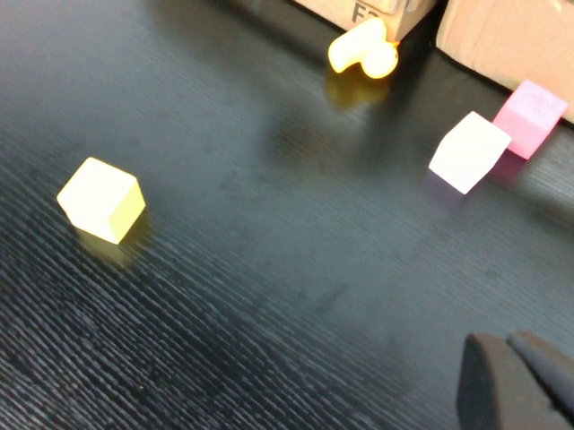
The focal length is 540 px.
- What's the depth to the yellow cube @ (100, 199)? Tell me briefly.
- Estimated at 0.338 meters.
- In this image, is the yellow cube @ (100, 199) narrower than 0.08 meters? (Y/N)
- Y
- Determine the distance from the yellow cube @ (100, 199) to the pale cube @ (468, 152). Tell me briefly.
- About 0.246 meters, straight-line.
